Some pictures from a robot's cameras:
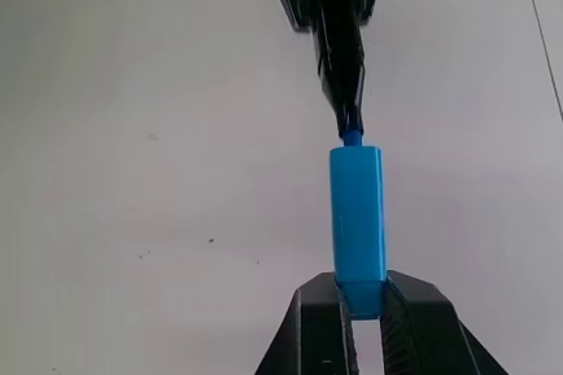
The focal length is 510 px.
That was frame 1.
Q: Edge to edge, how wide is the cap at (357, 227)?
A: 1.0 centimetres
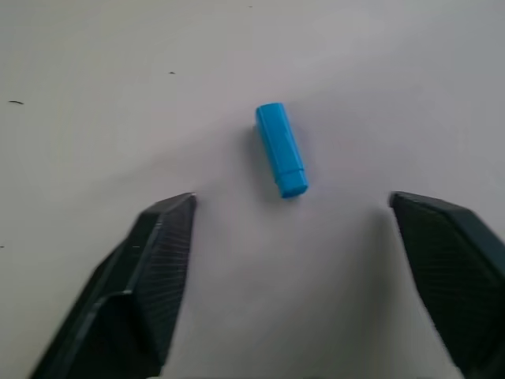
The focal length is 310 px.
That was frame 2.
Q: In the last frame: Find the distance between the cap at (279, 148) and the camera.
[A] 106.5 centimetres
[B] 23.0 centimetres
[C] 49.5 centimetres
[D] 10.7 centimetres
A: [D]
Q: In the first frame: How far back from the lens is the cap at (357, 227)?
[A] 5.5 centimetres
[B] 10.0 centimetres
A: [B]
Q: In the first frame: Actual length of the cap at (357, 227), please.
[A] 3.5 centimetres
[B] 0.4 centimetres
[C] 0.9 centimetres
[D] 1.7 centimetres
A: [A]
